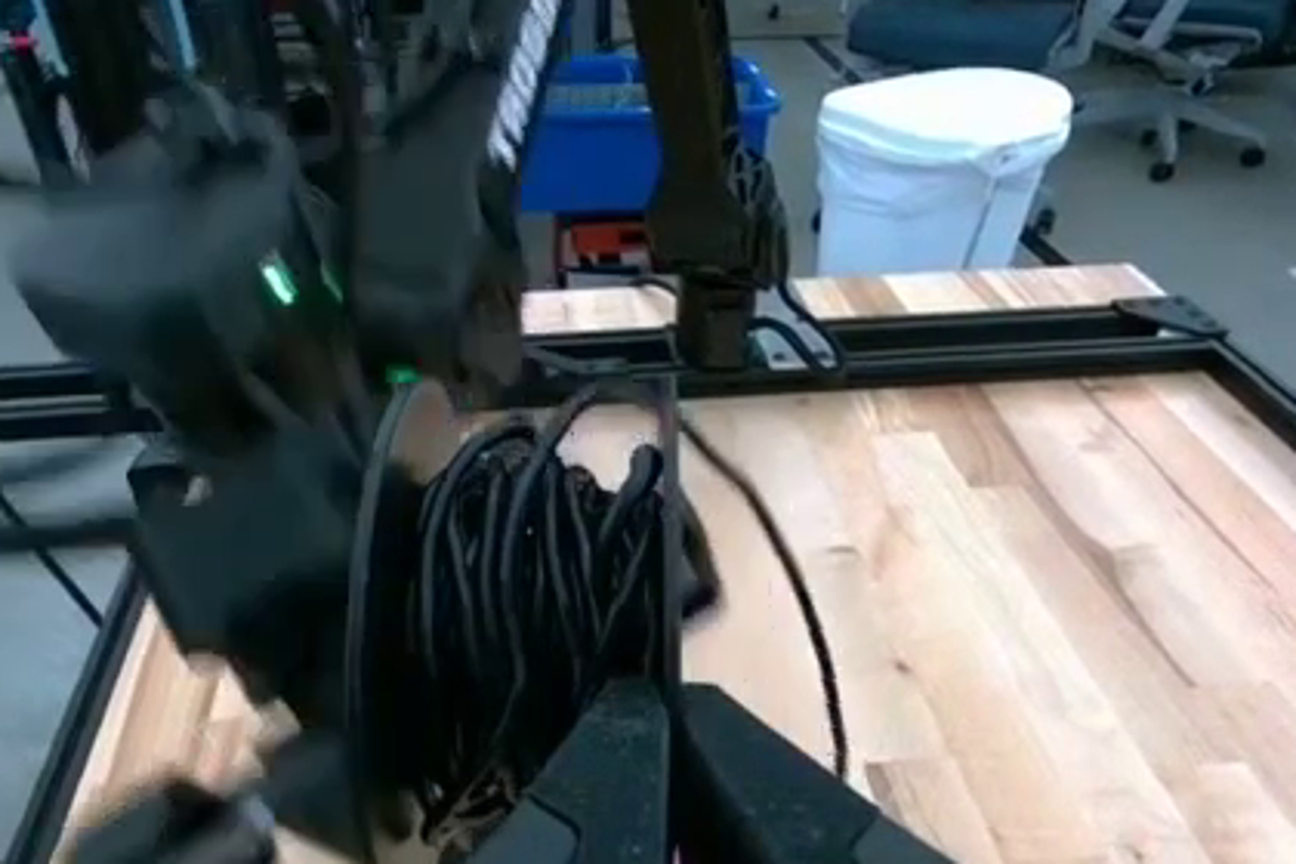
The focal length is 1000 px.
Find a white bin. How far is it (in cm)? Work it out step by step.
Pixel: (936, 140)
Edge pixels: (819, 171), (1041, 171)
Apparent size = 1041 - 819 = 222 px
Real size ≈ 38.3 cm
Distance = focal length · real size / apparent size = 1000 · 38.3 / 222 = 172.5 cm
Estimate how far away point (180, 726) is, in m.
0.484
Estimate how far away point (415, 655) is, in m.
0.125
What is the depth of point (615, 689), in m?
0.101
